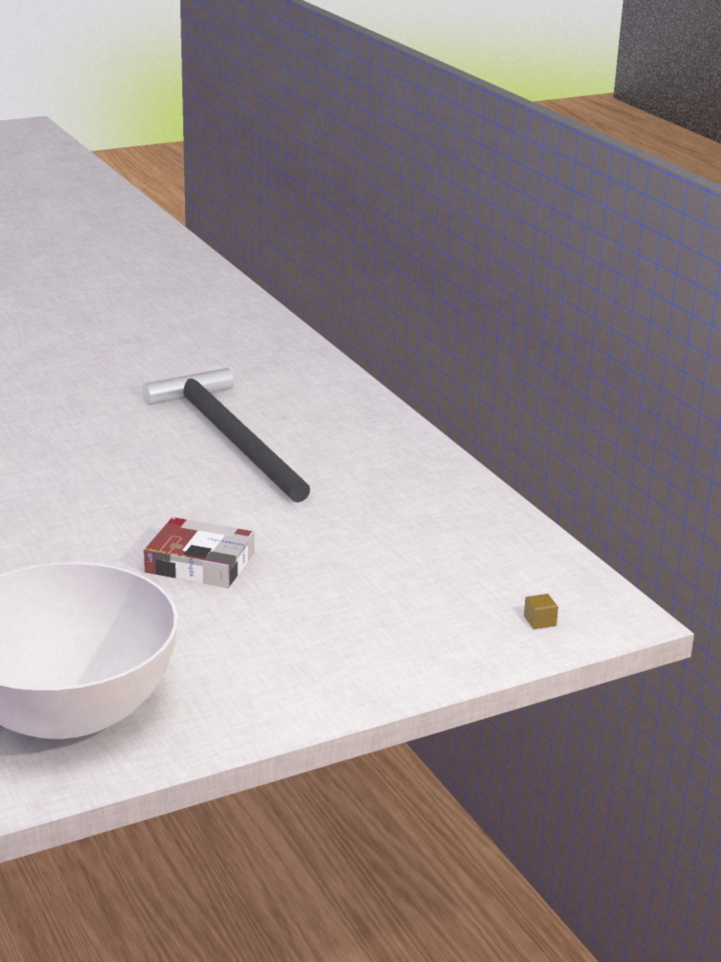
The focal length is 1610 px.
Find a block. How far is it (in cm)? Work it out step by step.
Position in the image: (541, 611)
Edges: (523, 613), (558, 609)
Apparent span = sqrt((558 - 523)**2 + (613 - 609)**2) = 35 px
Physical span ~ 3.4 cm
Depth = focal length * physical span / apparent span = 1610 * 3.4 / 35 = 156.4 cm
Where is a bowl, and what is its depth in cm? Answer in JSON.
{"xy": [80, 646], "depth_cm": 145.7}
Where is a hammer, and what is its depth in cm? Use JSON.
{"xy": [227, 424], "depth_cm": 186.4}
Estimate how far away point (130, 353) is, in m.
2.093
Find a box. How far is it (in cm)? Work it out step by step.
Position in the image: (199, 551)
Edges: (150, 543), (248, 560)
Apparent span = sqrt((248 - 150)**2 + (560 - 543)**2) = 99 px
Physical span ~ 9.9 cm
Depth = focal length * physical span / apparent span = 1610 * 9.9 / 99 = 161.0 cm
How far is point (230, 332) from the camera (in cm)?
216.6
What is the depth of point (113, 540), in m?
1.664
